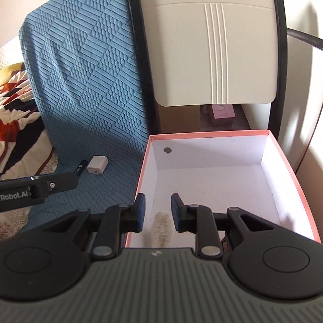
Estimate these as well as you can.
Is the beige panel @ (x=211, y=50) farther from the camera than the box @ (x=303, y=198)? yes
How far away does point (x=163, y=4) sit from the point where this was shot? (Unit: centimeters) 27.2
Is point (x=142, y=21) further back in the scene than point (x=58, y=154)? no
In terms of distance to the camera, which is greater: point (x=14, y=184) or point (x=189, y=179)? point (x=189, y=179)
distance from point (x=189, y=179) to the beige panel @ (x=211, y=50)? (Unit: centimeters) 31.7
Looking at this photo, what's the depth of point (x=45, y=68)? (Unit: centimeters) 38.8
